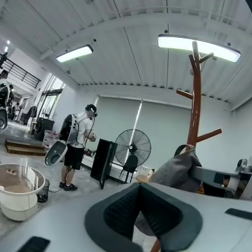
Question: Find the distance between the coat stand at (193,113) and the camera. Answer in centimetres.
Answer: 30.0

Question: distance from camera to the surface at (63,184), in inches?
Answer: 57.3

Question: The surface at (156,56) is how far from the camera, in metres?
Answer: 1.716

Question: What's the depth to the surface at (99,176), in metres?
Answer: 2.208

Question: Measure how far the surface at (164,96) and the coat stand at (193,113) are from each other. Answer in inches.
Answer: 102.6

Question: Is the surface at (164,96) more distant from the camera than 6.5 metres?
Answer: no

